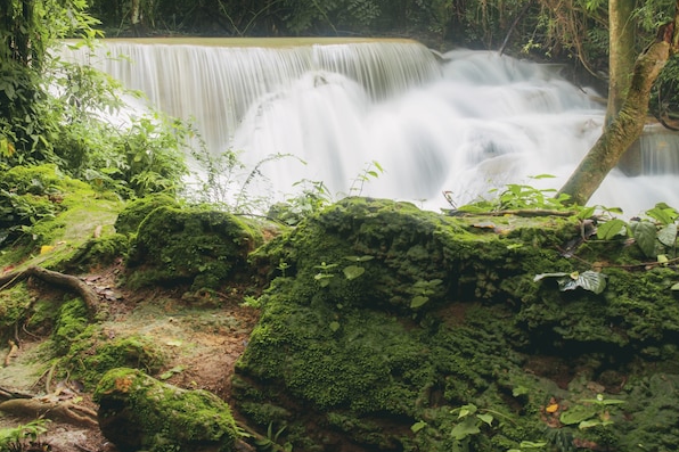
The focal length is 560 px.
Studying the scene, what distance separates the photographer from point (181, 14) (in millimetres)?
15234

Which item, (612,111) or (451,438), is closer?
(451,438)

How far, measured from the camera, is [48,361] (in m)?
2.63

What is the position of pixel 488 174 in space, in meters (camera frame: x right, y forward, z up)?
(2.35, 8.92, 0.81)

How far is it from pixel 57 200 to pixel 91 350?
98.2 inches

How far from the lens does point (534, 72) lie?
13.6m

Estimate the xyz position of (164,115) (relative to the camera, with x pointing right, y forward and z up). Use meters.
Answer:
(-2.04, 6.56, 1.29)

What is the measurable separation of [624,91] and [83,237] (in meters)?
5.90

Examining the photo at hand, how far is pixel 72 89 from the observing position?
583 centimetres

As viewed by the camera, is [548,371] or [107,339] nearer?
[548,371]

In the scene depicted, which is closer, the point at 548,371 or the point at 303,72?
the point at 548,371

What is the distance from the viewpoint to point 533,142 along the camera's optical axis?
10.0m

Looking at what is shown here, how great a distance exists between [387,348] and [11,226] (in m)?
3.48

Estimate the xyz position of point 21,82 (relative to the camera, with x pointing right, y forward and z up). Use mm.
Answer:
(-2872, 5076, 1295)

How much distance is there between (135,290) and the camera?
299 centimetres

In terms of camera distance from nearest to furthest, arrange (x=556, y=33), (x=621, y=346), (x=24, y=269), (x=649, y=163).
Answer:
1. (x=621, y=346)
2. (x=24, y=269)
3. (x=649, y=163)
4. (x=556, y=33)

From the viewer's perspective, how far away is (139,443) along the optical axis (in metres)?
1.96

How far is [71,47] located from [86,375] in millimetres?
4479

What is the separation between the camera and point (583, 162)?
214 inches

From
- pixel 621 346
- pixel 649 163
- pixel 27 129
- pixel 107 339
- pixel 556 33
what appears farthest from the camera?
pixel 556 33

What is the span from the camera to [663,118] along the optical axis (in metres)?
10.1

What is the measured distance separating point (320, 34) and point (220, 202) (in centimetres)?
1289

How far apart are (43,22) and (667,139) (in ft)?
31.4
